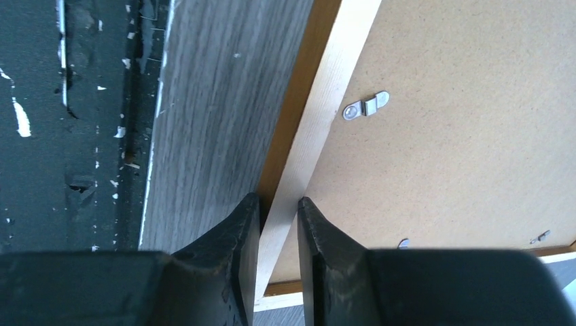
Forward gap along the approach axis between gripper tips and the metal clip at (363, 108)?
About 3.0cm
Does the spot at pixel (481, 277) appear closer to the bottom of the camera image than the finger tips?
Yes
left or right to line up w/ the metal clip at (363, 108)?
Right
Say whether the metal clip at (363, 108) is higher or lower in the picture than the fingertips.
Higher
